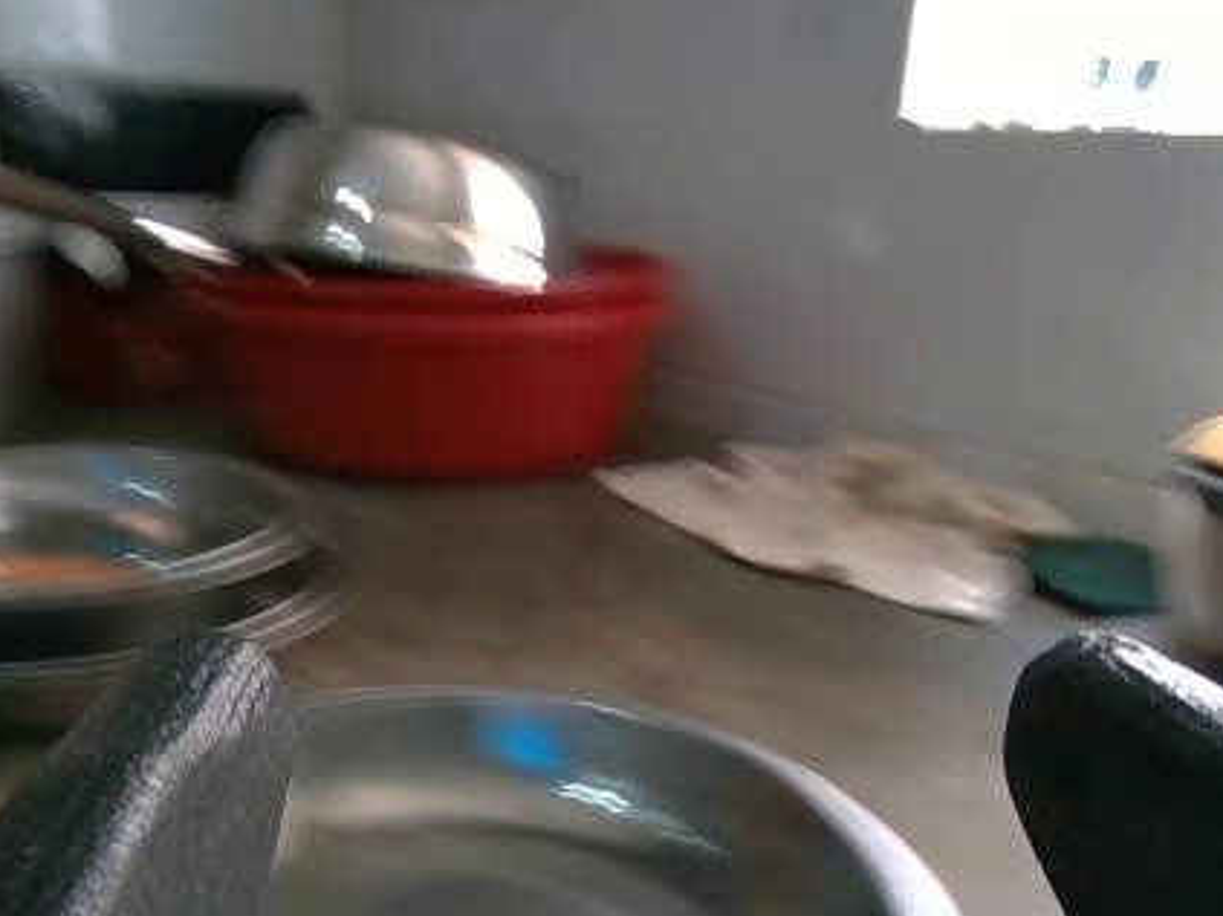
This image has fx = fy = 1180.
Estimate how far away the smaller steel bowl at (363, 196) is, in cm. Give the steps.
True size ≈ 17.8 cm
Edge pixels: (241, 180), (568, 225)
Apparent size = √((568 − 241)² + (225 − 180)²) = 330 px
Depth = focal length × true size / apparent size = 1180 × 17.8 / 330 = 63.6 cm
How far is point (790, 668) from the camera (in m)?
0.416
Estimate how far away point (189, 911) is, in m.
0.073
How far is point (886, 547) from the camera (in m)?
0.534
